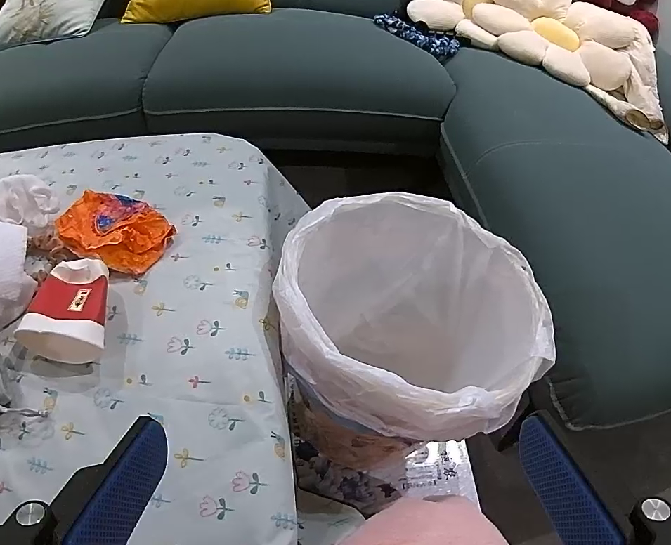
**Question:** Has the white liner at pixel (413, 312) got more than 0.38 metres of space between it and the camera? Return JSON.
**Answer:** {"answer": true}

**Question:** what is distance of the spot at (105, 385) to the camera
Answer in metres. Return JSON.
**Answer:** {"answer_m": 0.306}

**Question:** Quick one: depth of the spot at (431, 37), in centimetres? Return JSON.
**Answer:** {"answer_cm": 103.7}

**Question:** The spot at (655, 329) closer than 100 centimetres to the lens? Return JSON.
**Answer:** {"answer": true}

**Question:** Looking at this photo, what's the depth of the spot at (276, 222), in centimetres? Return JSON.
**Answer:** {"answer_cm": 48.1}

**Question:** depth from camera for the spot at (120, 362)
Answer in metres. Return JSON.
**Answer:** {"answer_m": 0.322}

